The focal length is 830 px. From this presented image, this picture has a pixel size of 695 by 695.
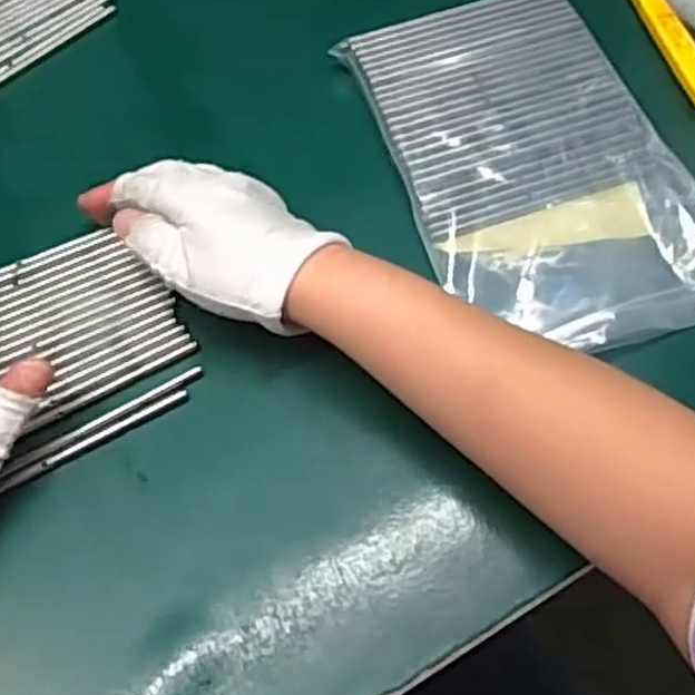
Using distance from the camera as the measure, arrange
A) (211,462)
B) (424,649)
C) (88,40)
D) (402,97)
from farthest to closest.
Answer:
(88,40) > (402,97) > (211,462) > (424,649)

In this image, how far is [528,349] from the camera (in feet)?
1.167

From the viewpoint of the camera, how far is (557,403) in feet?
1.126

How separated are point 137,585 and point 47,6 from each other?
391 millimetres

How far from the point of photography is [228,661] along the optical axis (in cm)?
36.5

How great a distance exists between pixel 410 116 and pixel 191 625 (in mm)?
291

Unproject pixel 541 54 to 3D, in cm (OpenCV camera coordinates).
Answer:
(11.5, -17.4, 48.5)

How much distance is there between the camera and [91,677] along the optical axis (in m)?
0.362

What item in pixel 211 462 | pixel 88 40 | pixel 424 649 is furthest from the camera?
pixel 88 40

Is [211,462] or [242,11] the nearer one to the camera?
[211,462]

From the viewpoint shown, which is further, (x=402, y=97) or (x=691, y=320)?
(x=402, y=97)

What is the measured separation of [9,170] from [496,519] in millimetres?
342

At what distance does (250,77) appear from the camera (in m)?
0.528

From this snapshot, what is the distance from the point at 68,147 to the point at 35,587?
0.262 m

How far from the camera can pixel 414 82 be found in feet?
1.567

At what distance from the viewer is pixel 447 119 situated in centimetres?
47.1

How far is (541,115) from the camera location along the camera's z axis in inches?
18.54

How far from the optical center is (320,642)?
0.368m

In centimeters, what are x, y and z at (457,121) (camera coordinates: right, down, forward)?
(6.3, -13.0, 47.0)

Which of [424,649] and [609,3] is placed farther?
[609,3]

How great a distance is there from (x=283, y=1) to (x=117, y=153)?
16.0 cm

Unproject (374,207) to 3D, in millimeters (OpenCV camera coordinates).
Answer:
(15, -80, 469)

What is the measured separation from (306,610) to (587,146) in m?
0.288
